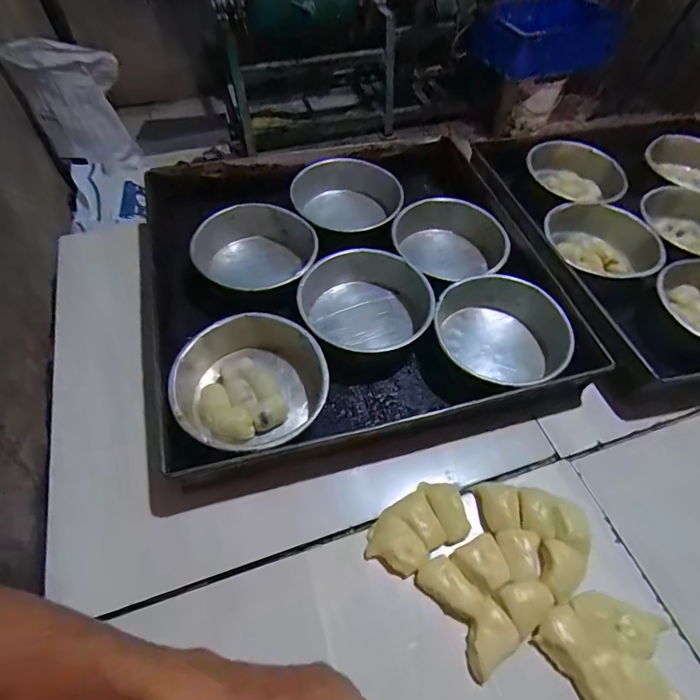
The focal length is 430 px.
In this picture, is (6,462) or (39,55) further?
(39,55)

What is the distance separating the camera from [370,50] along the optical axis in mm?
2387

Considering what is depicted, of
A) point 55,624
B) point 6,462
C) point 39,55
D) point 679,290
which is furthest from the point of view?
point 39,55

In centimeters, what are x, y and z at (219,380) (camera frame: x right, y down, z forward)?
(-14.4, 3.4, 47.6)

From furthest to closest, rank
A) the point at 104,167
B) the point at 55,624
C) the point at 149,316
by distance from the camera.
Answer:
the point at 104,167
the point at 149,316
the point at 55,624

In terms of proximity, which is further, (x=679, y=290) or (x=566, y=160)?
(x=566, y=160)

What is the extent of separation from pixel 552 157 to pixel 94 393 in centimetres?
165.8

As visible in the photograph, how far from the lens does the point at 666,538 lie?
0.47 m

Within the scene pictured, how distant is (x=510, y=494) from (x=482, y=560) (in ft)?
0.23

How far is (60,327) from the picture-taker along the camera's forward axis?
1528mm

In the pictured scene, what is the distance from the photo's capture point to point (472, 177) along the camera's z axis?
72.5 cm

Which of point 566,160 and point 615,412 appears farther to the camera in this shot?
point 566,160

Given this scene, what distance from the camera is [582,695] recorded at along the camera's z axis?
338 millimetres

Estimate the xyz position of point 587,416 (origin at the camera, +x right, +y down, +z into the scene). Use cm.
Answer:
(26.7, 7.5, 48.9)

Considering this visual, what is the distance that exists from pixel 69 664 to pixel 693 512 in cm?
56.9

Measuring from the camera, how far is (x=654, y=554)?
1.533 feet

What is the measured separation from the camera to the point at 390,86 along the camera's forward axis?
2.51 meters

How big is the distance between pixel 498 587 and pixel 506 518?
6.0 centimetres

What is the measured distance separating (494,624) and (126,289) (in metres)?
1.53

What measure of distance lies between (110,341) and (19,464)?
2.603ft

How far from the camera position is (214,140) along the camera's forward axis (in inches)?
89.13

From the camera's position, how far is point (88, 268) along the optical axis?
1449 millimetres

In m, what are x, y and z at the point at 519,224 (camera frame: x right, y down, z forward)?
(0.228, -0.169, 0.585)
